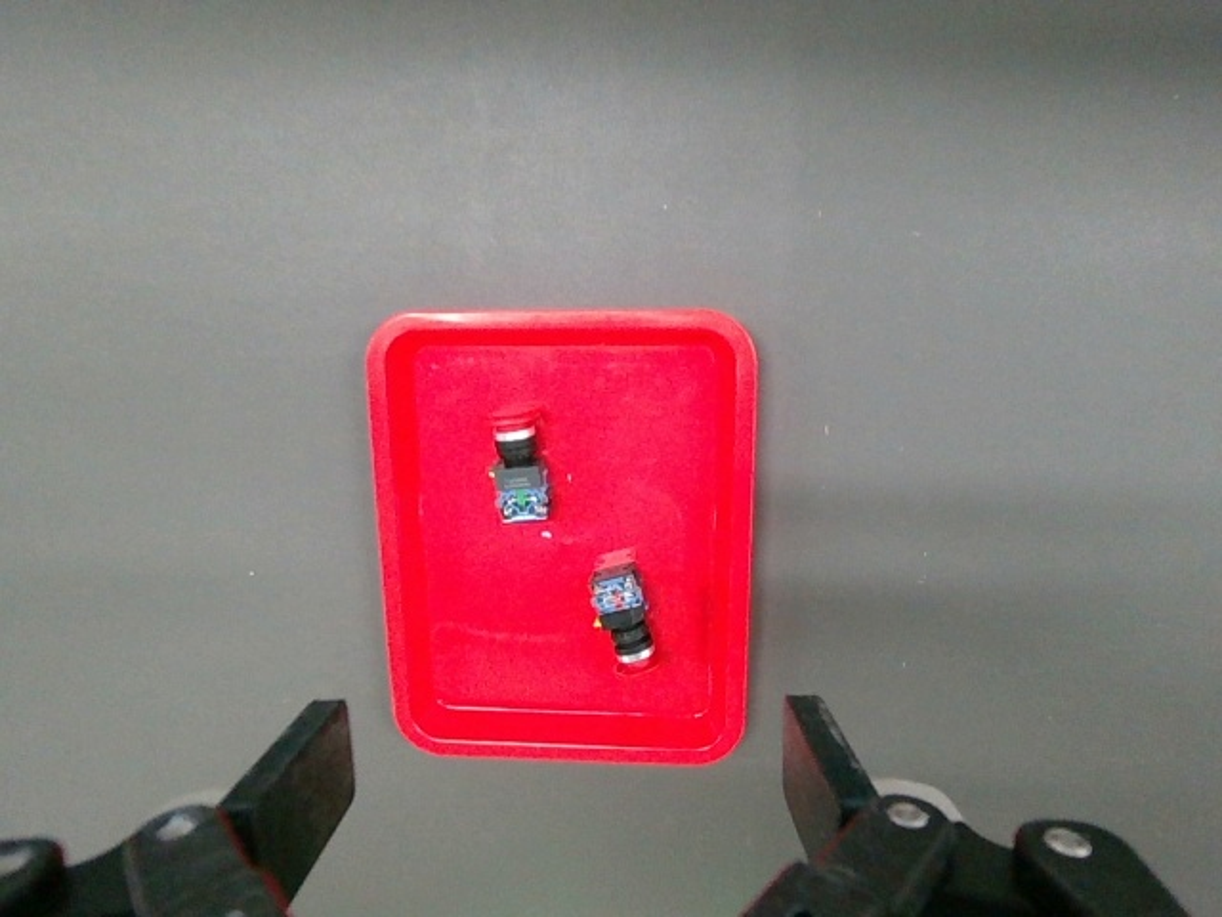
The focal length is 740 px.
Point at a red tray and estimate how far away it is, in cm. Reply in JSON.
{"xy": [503, 669], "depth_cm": 57.5}
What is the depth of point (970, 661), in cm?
54.5
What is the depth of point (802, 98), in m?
0.478
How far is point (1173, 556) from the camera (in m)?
0.518
